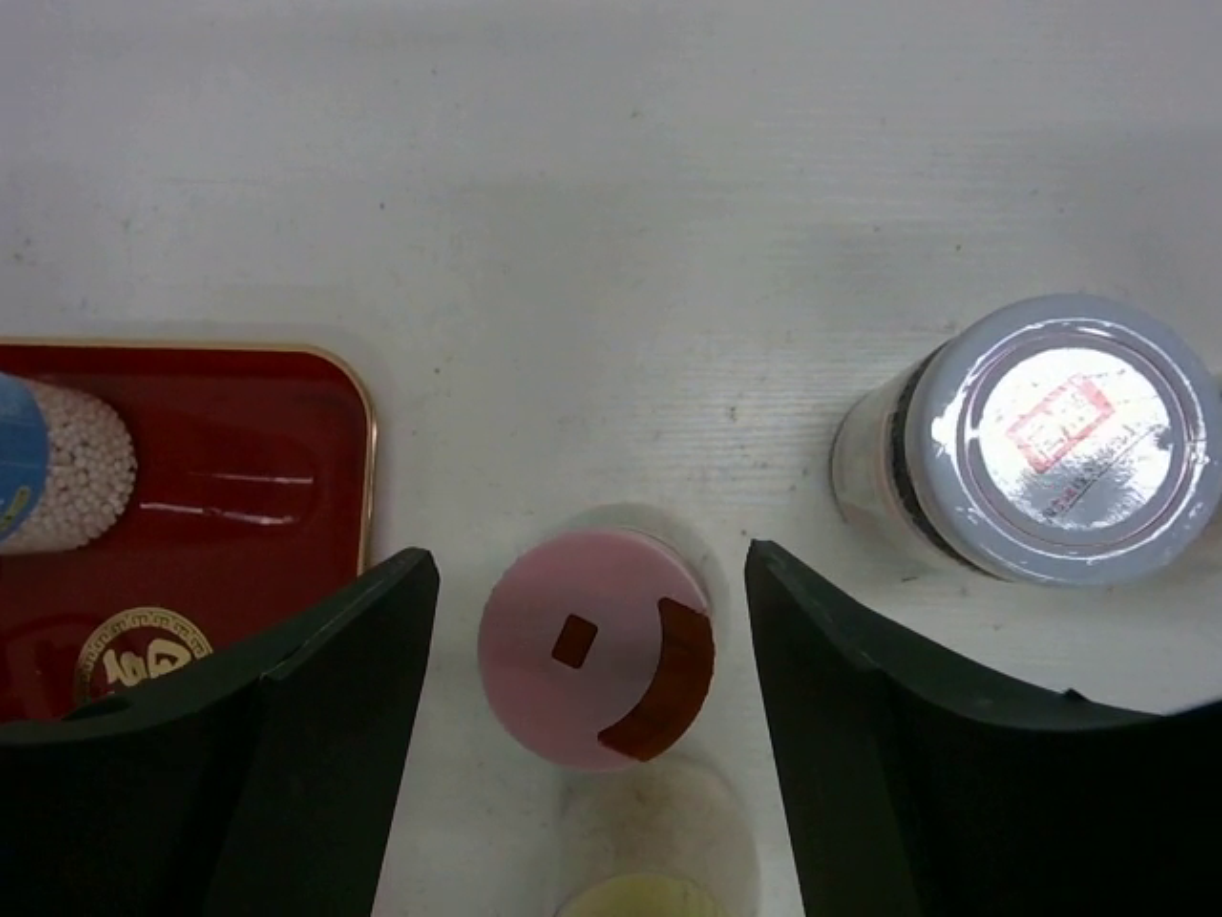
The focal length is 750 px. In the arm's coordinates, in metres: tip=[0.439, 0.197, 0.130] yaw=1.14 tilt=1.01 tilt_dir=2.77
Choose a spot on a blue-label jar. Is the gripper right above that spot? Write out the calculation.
Blue-label jar: at (23, 428)
Going straight down, the gripper lands at: (589, 562)
Offset right in the image ≈ -0.176 m
Offset up in the image ≈ 0.042 m
Image right, in the arm's axes = (cos(yaw), sin(yaw)) = (cos(1.14), sin(1.14)) = (0.418, 0.909)
Image up, in the arm's axes = (-sin(yaw), cos(yaw)) = (-0.909, 0.418)
Move = offset right · image right + offset up · image up = -0.176 · (0.418, 0.909) + 0.042 · (-0.909, 0.418) = (-0.112, -0.142) m
New position = tip + move = (0.439, 0.197) + (-0.112, -0.142) = (0.327, 0.055) m
Distance to move = √((-0.112)² + (-0.142)²) = 0.181 m
Lined up (within 0.02 m)? 0.181 ≥ 0.02, so no
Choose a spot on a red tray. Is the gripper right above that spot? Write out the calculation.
Red tray: at (243, 526)
Going straight down, the gripper lands at: (589, 562)
Offset right in the image ≈ -0.137 m
Offset up in the image ≈ 0.016 m
Image right, in the arm's axes = (cos(yaw), sin(yaw)) = (cos(1.14), sin(1.14)) = (0.418, 0.909)
Image up, in the arm's axes = (-sin(yaw), cos(yaw)) = (-0.909, 0.418)
Move = offset right · image right + offset up · image up = -0.137 · (0.418, 0.909) + 0.016 · (-0.909, 0.418) = (-0.072, -0.118) m
New position = tip + move = (0.439, 0.197) + (-0.072, -0.118) = (0.367, 0.079) m
Distance to move = √((-0.072)² + (-0.118)²) = 0.138 m
Lined up (within 0.02 m)? 0.138 ≥ 0.02, so no
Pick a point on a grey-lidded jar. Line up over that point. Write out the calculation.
Grey-lidded jar: at (1045, 449)
Going straight down, the gripper lands at: (589, 562)
Offset right in the image ≈ 0.092 m
Offset up in the image ≈ 0.022 m
Image right, in the arm's axes = (cos(yaw), sin(yaw)) = (cos(1.14), sin(1.14)) = (0.418, 0.909)
Image up, in the arm's axes = (-sin(yaw), cos(yaw)) = (-0.909, 0.418)
Move = offset right · image right + offset up · image up = 0.092 · (0.418, 0.909) + 0.022 · (-0.909, 0.418) = (0.018, 0.093) m
New position = tip + move = (0.439, 0.197) + (0.018, 0.093) = (0.457, 0.290) m
Distance to move = √(0.018² + 0.093²) = 0.095 m
Already lined up (within 0.02 m)? 0.095 ≥ 0.02, so no
